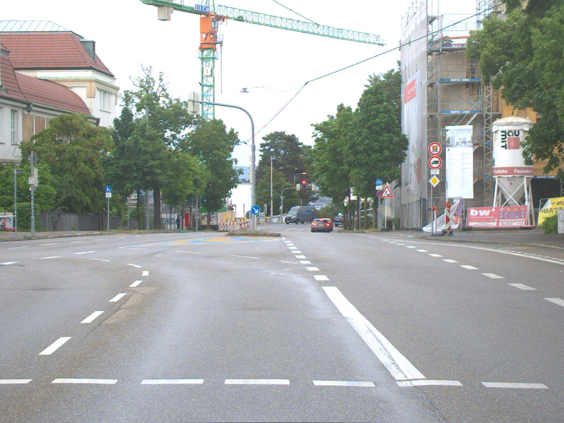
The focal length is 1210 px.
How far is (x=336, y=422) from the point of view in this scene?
26.9 feet

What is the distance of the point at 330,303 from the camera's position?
17519mm

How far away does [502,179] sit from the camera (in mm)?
76317

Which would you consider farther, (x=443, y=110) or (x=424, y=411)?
(x=443, y=110)

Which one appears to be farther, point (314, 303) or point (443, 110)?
point (443, 110)

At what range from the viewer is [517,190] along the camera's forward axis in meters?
71.2

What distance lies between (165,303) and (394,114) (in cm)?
5964

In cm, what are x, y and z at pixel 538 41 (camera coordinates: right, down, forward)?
(1020, -673, 4822)

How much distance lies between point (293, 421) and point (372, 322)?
6717 millimetres

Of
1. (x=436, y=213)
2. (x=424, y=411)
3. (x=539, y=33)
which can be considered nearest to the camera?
(x=424, y=411)

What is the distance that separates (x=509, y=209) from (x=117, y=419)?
64.1 metres

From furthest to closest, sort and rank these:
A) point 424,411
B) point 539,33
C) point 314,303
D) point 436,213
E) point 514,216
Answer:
point 436,213, point 514,216, point 539,33, point 314,303, point 424,411

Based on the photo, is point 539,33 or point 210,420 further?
point 539,33

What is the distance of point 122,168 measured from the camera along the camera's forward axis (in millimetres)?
77418

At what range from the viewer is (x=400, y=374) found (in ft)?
34.5

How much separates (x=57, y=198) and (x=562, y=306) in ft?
173

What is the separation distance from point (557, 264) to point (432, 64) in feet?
165

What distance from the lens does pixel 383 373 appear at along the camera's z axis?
10497mm

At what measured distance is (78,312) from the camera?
630 inches

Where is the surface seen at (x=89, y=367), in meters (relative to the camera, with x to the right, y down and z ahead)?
(-1.71, 1.37, 10.68)

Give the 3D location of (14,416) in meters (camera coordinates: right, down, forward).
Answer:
(-1.83, 1.39, 8.24)

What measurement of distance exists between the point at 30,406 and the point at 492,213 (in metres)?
63.7

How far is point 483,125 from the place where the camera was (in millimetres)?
71473
